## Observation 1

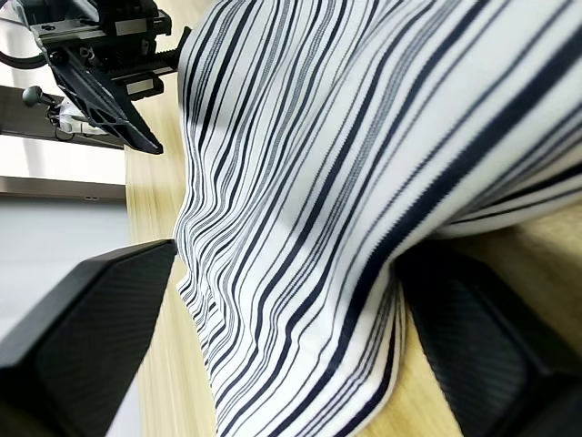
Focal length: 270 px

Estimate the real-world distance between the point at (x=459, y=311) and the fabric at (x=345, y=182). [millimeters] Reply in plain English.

The actual distance between the point at (x=459, y=311) and the fabric at (x=345, y=182) is close to 52 millimetres.

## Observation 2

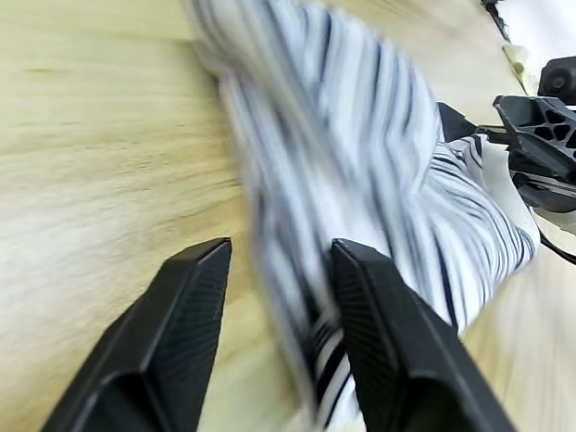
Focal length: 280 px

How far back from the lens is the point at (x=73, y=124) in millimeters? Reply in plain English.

In this image, the depth of the point at (x=73, y=124) is roughly 101 millimetres.

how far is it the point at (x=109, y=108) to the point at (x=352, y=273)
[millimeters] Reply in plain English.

The real-world distance between the point at (x=109, y=108) and the point at (x=352, y=273) is approximately 108 millimetres.

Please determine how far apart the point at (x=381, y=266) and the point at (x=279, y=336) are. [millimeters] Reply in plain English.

The distance of the point at (x=381, y=266) from the point at (x=279, y=336) is about 55 millimetres.

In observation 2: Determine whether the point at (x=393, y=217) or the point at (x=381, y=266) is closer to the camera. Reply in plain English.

Between the point at (x=381, y=266) and the point at (x=393, y=217), the nearer to the camera turns out to be the point at (x=381, y=266).

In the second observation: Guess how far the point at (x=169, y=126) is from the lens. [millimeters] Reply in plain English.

The point at (x=169, y=126) lies at roughly 119 millimetres from the camera.

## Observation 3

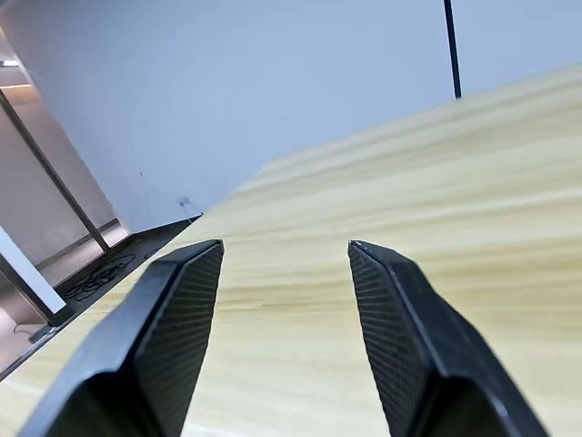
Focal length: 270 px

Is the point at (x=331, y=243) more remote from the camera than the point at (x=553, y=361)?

Yes

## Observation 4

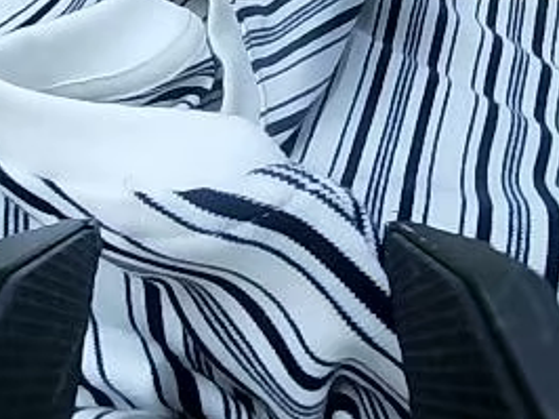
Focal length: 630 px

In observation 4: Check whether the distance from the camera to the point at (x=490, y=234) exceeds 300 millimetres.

No

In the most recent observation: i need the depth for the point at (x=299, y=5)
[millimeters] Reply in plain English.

The point at (x=299, y=5) lies at roughly 198 millimetres from the camera.

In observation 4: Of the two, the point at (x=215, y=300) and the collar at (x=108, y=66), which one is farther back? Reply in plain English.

From the camera's viewpoint, the farther of the point at (x=215, y=300) and the collar at (x=108, y=66) is the collar at (x=108, y=66).

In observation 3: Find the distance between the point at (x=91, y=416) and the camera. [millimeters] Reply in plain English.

The point at (x=91, y=416) appears at a camera distance of 48 millimetres.

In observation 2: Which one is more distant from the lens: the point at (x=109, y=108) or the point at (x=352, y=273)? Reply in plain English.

From the camera's viewpoint, the farther of the point at (x=109, y=108) and the point at (x=352, y=273) is the point at (x=109, y=108).

